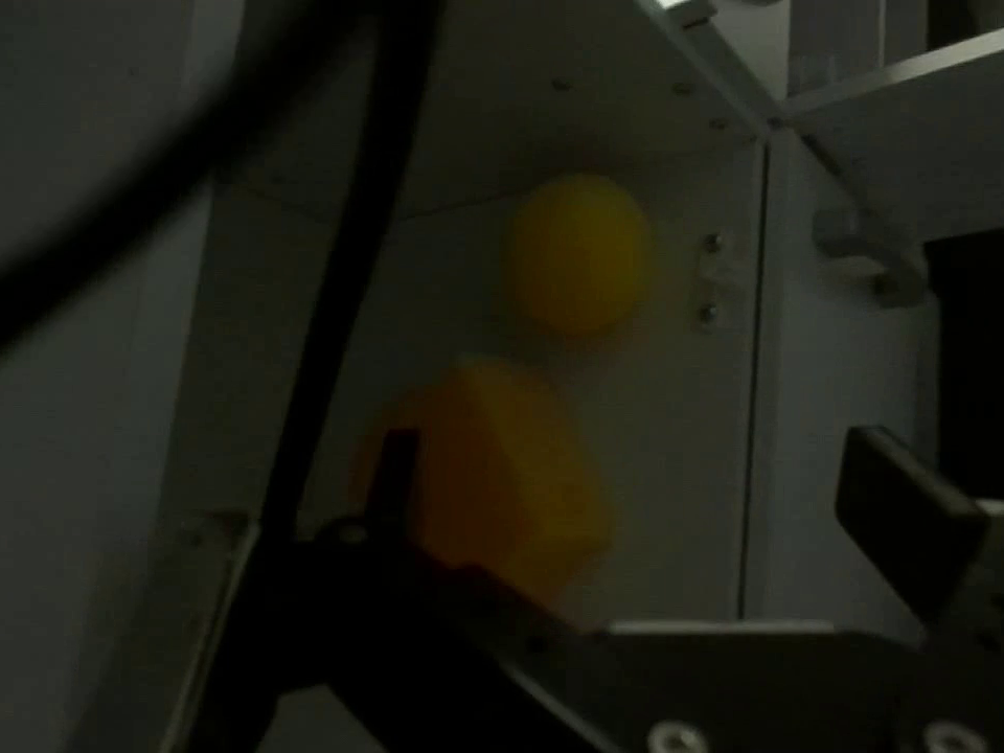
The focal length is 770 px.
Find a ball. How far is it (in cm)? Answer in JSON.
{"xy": [582, 255], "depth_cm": 32.7}
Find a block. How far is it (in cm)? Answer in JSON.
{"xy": [551, 492], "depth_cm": 31.9}
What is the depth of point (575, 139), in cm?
33.7
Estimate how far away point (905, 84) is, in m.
0.301
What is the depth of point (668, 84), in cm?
28.6
